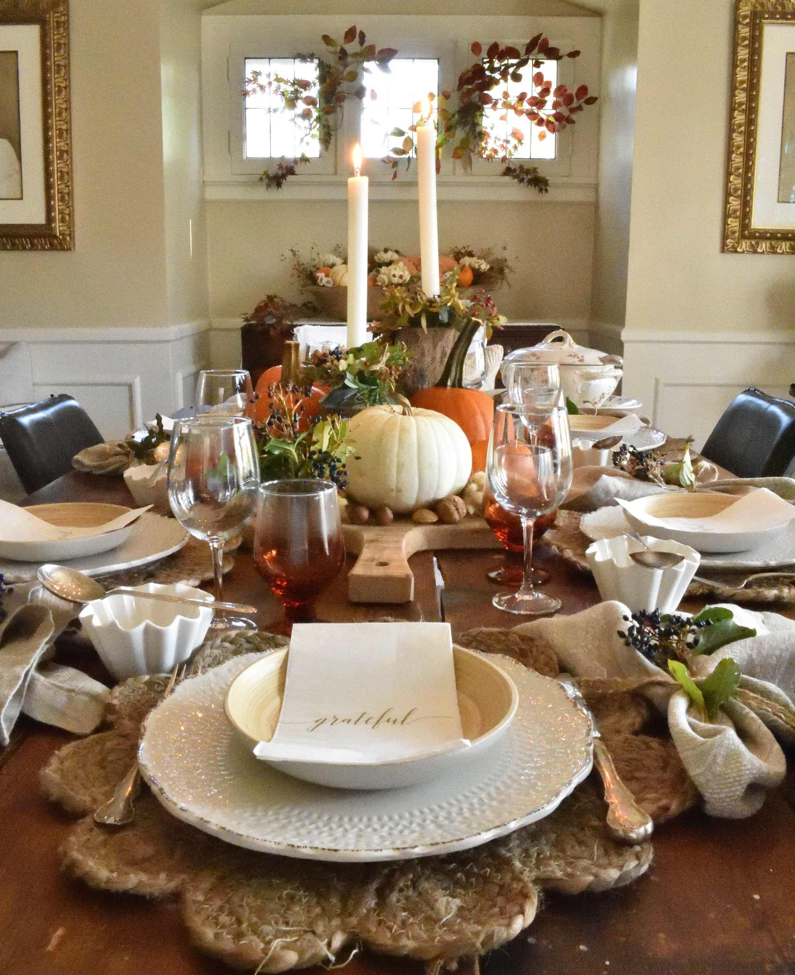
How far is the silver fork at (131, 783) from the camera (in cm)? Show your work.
Endpoints: (187, 662), (99, 823)
Physical size: about 10.6 cm
Size in the image = sqrt((187 - 99)^2 + (823 - 662)^2) = 183 px
Focal length: about 940 px
Distance = focal length * physical size / size in the image = 940 * 10.6 / 183 = 54.4 cm
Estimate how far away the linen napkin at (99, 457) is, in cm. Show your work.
Endpoints: (72, 459), (133, 456)
Physical size: about 11.0 cm
Size in the image = sqrt((133 - 72)^2 + (459 - 456)^2) = 61 px
Distance = focal length * physical size / size in the image = 940 * 11.0 / 61 = 169.5 cm
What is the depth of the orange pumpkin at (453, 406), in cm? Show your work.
Endpoints: (417, 391), (488, 439)
Physical size: about 14.0 cm
Size in the image = sqrt((488 - 417)^2 + (439 - 391)^2) = 86 px
Distance = focal length * physical size / size in the image = 940 * 14.0 / 86 = 153.0 cm
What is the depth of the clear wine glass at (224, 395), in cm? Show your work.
Endpoints: (195, 394), (253, 394)
Physical size: about 8.8 cm
Size in the image = 253 - 195 = 58 px
Distance = focal length * physical size / size in the image = 940 * 8.8 / 58 = 142.6 cm
